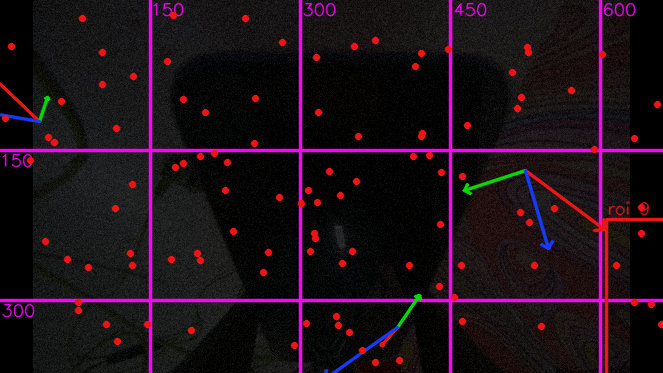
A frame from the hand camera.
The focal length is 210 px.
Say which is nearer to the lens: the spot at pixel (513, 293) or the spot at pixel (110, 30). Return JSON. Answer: {"estimate": "spot at pixel (110, 30)"}
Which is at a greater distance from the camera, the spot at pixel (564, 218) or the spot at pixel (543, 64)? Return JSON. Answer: {"estimate": "spot at pixel (564, 218)"}
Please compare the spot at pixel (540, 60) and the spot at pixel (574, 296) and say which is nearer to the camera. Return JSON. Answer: {"estimate": "spot at pixel (540, 60)"}
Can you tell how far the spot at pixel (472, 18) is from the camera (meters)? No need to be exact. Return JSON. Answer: {"estimate_m": 0.18}
